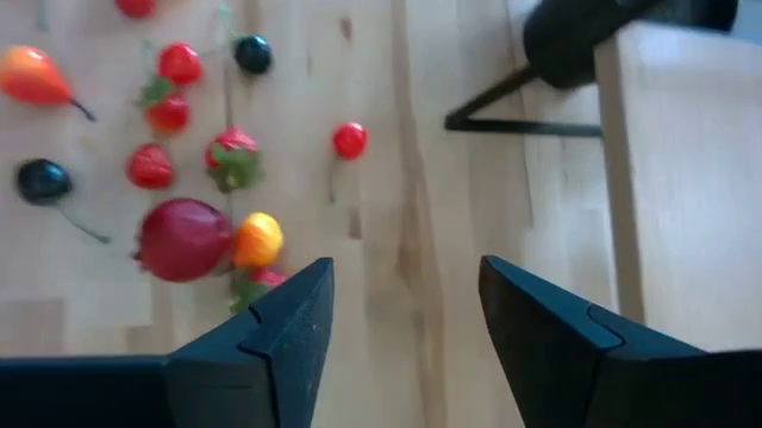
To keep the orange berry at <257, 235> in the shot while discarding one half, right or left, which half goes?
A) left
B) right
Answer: B) right
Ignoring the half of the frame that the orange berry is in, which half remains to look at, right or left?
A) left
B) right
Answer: B) right
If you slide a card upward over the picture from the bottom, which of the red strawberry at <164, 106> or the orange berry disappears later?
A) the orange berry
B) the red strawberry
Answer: B) the red strawberry
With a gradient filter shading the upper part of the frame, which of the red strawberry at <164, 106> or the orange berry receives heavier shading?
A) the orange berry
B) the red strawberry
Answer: B) the red strawberry
